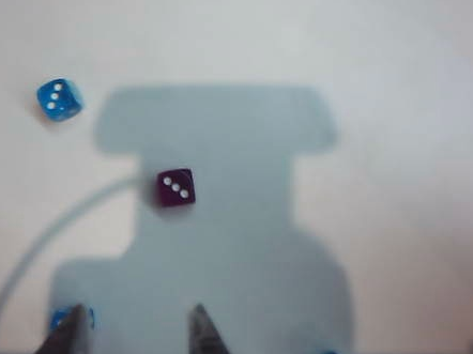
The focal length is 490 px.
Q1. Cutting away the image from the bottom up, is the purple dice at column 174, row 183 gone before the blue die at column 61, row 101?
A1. yes

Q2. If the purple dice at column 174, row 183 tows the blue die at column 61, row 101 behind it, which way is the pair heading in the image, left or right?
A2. right

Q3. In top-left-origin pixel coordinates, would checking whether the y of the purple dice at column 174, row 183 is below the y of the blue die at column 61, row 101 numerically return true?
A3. no

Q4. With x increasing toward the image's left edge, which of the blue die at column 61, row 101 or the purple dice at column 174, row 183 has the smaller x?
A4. the purple dice

